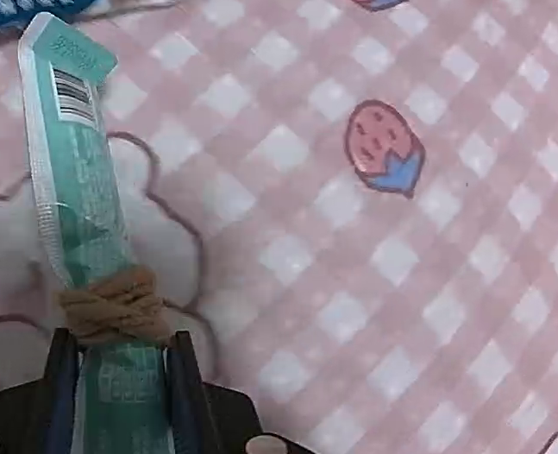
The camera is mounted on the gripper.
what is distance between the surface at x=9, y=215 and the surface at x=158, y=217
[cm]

4.7 cm

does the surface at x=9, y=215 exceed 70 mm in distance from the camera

yes

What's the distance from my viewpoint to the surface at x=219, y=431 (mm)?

The camera is 88 mm from the surface at x=219, y=431.

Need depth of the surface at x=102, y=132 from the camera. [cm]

Estimated at 13.6 cm.

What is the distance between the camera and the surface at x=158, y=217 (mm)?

156 mm or so.

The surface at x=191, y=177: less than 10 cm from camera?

no

